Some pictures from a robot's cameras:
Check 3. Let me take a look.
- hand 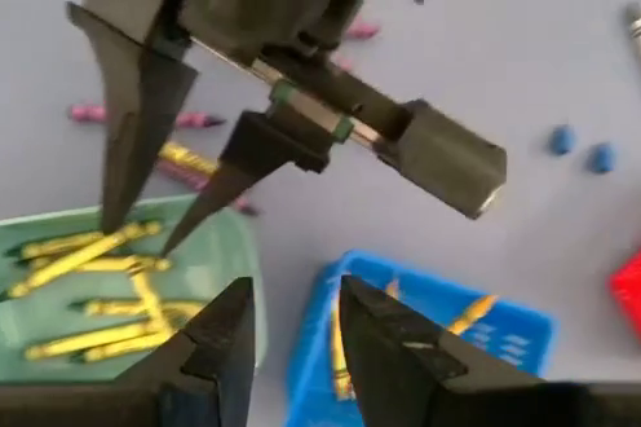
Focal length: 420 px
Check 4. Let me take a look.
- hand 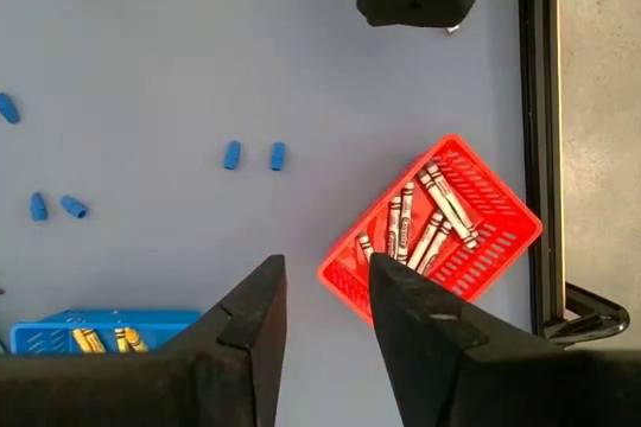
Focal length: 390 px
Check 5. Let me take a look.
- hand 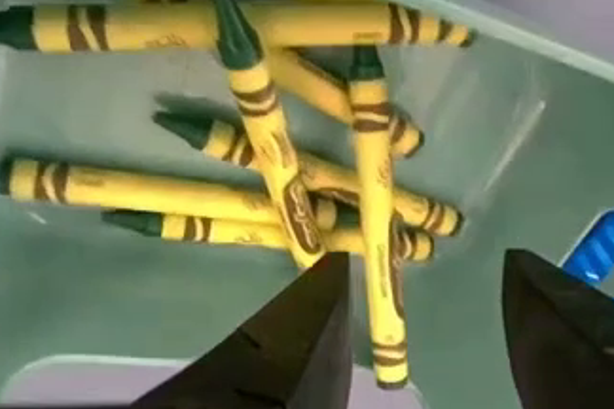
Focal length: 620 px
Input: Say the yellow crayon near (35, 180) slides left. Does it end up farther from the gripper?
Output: yes
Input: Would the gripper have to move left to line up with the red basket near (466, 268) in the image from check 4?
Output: no
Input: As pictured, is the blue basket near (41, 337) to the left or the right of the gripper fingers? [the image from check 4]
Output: left
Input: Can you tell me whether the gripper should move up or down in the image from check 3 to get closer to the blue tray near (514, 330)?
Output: down
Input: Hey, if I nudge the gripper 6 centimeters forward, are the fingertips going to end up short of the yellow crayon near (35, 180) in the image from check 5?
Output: no
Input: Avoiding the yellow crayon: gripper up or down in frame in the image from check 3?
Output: up
